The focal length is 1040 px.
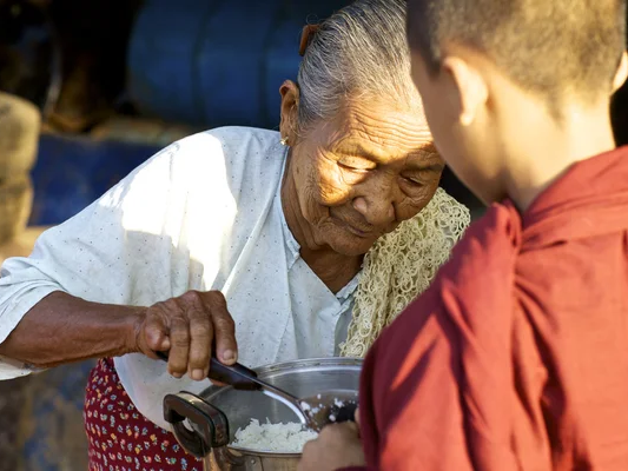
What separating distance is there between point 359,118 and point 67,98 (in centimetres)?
375

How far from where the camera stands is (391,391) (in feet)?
3.73

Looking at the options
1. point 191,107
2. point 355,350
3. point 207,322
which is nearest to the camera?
point 207,322

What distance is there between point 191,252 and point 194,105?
2993 mm

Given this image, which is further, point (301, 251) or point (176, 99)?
point (176, 99)

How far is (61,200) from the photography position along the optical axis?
15.9ft

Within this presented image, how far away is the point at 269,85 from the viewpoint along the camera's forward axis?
4.62 metres

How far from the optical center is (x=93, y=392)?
216 centimetres

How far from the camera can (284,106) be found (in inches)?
79.1

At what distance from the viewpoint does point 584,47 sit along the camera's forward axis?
3.80ft

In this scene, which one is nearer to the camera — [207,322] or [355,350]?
[207,322]

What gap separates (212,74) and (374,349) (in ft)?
12.2

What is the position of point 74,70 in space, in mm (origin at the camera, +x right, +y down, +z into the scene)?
(-1220, -845, 5322)

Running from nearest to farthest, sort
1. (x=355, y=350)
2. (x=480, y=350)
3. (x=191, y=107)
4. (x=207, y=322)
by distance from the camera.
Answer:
(x=480, y=350)
(x=207, y=322)
(x=355, y=350)
(x=191, y=107)

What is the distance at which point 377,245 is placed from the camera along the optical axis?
7.12 feet

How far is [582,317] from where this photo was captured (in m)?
1.11

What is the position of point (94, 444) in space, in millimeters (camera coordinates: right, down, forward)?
(-452, 432, 2154)

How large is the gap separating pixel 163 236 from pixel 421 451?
3.32ft

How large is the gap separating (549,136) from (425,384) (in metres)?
0.32

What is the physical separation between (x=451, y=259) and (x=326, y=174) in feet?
2.43

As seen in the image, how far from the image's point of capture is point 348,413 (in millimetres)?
1614

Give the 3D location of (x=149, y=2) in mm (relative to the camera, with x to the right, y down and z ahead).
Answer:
(-812, -1146, 5139)
